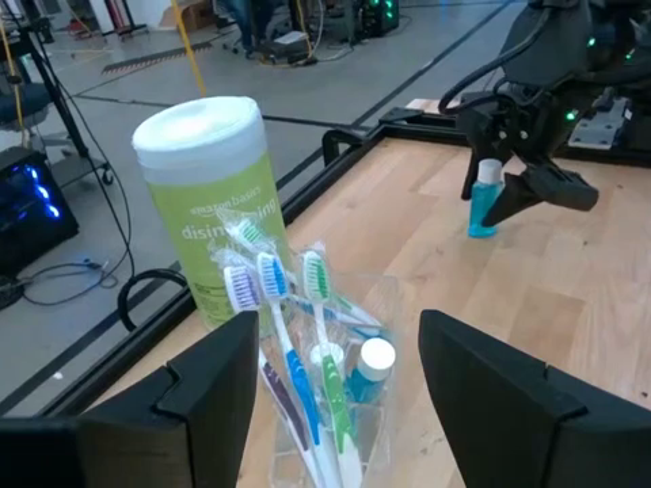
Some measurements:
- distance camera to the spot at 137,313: 1735mm.
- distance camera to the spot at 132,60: 5216mm.
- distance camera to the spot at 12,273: 2168mm.
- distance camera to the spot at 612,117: 669mm.
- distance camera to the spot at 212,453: 68mm.
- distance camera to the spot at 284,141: 2983mm.
